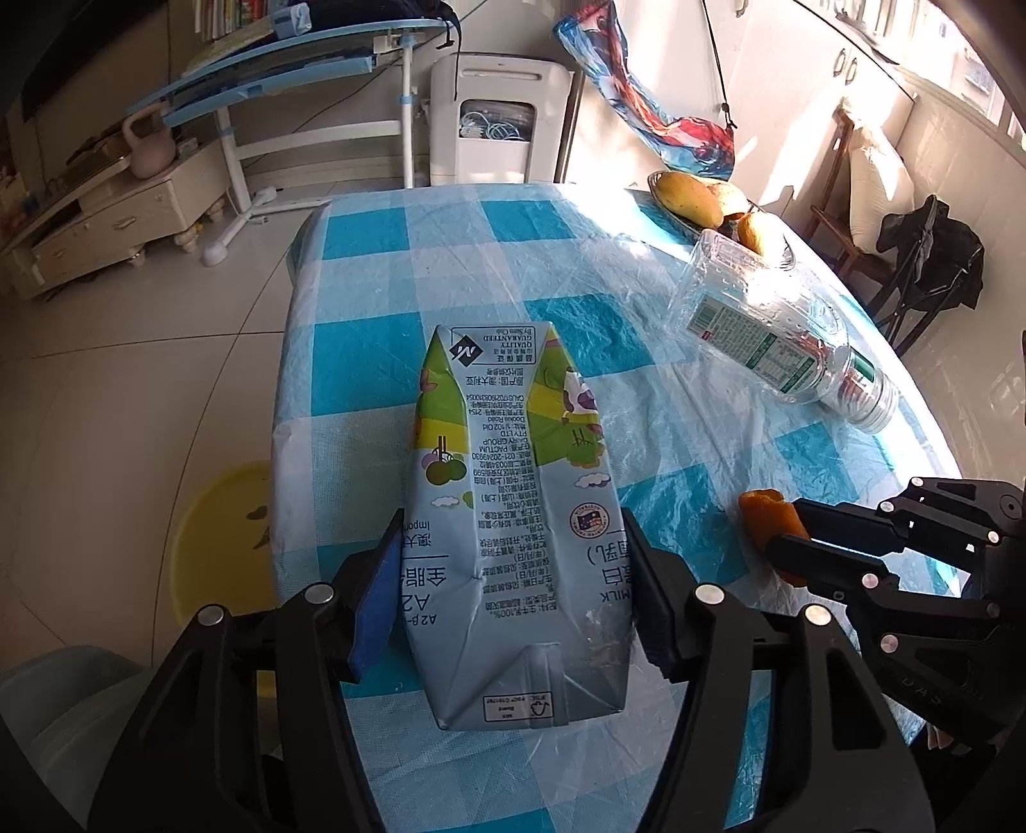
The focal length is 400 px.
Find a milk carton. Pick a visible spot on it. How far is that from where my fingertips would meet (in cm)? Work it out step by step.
Where the fingertips would meet: pixel (510, 518), depth ≈ 13.1 cm
Milk carton: pixel (506, 512), depth ≈ 10.7 cm
Ahead = object depth - fingertip depth = 10.7 - 13.1 = -2.4 cm
Right of the fingertips ≈ -0.1 cm
Down from the fingertips ≈ -0.8 cm
Distance = √(ahead² + right² + down²) = √((-2.4)² + (-0.1)² + (-0.8)²) = 2.5 cm
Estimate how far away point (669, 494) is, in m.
0.156
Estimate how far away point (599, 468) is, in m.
0.114
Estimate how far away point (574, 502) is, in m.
0.108
